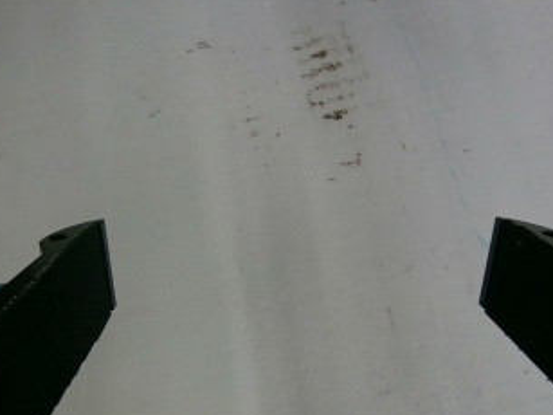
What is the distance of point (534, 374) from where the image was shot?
22.6 cm

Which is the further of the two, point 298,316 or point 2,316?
point 298,316

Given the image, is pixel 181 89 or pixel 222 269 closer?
pixel 222 269

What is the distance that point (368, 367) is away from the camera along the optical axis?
223 mm

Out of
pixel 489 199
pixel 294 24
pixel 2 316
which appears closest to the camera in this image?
pixel 2 316

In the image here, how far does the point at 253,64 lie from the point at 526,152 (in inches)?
7.30

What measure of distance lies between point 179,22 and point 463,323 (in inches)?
10.52

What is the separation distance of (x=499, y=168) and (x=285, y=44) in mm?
161

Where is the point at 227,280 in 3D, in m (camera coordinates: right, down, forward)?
(-0.029, 0.043, 0.232)

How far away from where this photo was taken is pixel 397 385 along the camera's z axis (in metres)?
0.222

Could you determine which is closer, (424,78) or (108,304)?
(108,304)

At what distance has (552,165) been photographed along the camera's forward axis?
0.837 feet

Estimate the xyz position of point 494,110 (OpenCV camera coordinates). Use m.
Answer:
(0.141, -0.063, 0.262)

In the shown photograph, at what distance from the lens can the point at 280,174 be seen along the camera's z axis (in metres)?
0.248

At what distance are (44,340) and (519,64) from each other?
312 mm

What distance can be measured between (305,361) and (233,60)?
0.649 feet

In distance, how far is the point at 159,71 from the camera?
10.32 inches

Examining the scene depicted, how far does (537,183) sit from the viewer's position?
25.2 centimetres

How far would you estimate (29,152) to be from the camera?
0.246m

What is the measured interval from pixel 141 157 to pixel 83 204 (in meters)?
0.046

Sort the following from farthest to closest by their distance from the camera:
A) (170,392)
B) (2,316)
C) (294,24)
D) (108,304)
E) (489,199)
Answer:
1. (294,24)
2. (489,199)
3. (170,392)
4. (108,304)
5. (2,316)

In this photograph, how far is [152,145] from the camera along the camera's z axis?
25.0cm

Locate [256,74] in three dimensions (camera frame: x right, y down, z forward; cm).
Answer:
(-1.4, -8.9, 26.3)
